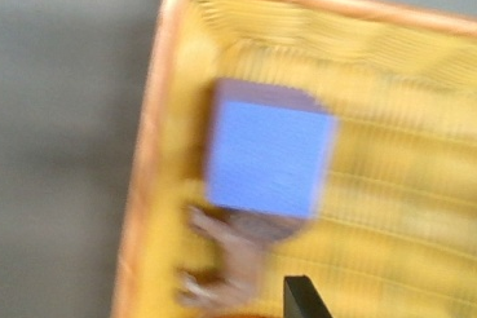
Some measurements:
Q: how far are the fingertips from the cube at (270, 146) in mm? Use a full sentence. Answer: The separation between the fingertips and the cube at (270, 146) measures 127 mm.
